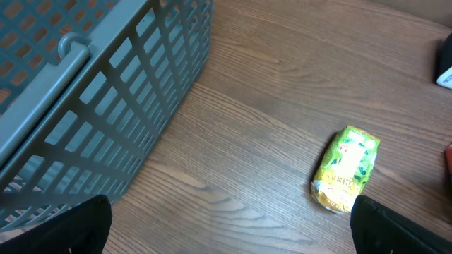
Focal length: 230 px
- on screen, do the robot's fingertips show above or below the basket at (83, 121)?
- The robot's fingertips appear below the basket at (83, 121) in the photo.
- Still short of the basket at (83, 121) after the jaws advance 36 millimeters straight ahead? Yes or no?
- Yes.
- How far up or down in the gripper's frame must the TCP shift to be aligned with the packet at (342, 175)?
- Move 145 millimeters down.
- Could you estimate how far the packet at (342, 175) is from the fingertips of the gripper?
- 309 millimeters from the fingertips.
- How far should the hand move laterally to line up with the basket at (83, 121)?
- About 111 millimeters left, I think.
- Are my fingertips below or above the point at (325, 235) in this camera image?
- The fingertips appear above the point at (325, 235) in the camera image.
